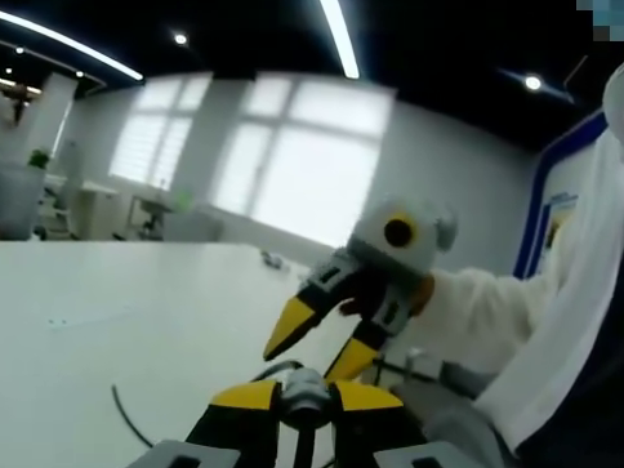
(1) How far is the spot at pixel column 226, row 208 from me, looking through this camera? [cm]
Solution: 279.3 cm
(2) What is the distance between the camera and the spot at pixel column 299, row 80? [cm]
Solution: 268.4 cm
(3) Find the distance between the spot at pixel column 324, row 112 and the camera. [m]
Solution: 2.606 m
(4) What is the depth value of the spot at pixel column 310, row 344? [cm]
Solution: 77.9 cm
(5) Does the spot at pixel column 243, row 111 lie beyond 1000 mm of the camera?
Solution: yes
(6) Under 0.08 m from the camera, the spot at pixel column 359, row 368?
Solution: no
